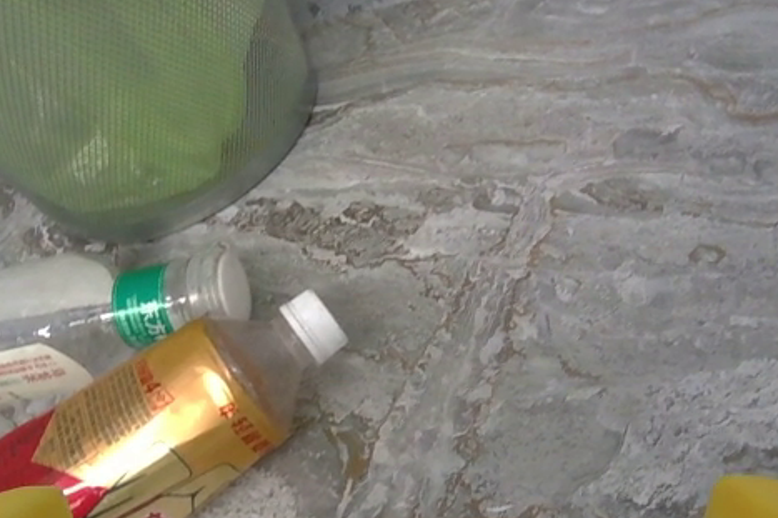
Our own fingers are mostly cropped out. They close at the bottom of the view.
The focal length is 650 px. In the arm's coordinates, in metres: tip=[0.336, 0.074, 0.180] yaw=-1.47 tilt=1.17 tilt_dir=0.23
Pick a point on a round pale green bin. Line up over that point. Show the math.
Round pale green bin: at (99, 67)
Where the gripper would land: below the picture
Error right in the picture: about -0.150 m
Error up in the picture: about 0.242 m
Picture right, in the arm's axes = (cos(yaw), sin(yaw)) = (cos(-1.47), sin(-1.47)) = (0.101, -0.995)
Picture up, in the arm's axes = (-sin(yaw), cos(yaw)) = (0.995, 0.101)
Move = error right * picture right + error up * picture up = -0.150 * (0.101, -0.995) + 0.242 * (0.995, 0.101) = (0.226, 0.174) m
Target = tip + move = (0.336, 0.074) + (0.226, 0.174) = (0.562, 0.248) m
Length of the move = sqrt(0.226^2 + 0.174^2) = 0.285 m
Lined up already (within 0.02 m)? 0.285 >= 0.02, so no
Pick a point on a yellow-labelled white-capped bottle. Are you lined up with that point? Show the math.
Yellow-labelled white-capped bottle: at (182, 425)
Where the gripper would land: below the picture
Error right in the picture: about -0.110 m
Error up in the picture: about 0.081 m
Picture right, in the arm's axes = (cos(yaw), sin(yaw)) = (cos(-1.47), sin(-1.47)) = (0.101, -0.995)
Picture up, in the arm's axes = (-sin(yaw), cos(yaw)) = (0.995, 0.101)
Move = error right * picture right + error up * picture up = -0.110 * (0.101, -0.995) + 0.081 * (0.995, 0.101) = (0.069, 0.118) m
Target = tip + move = (0.336, 0.074) + (0.069, 0.118) = (0.405, 0.192) m
Length of the move = sqrt(0.069^2 + 0.118^2) = 0.137 m
Lined up (within 0.02 m)? 0.137 >= 0.02, so no
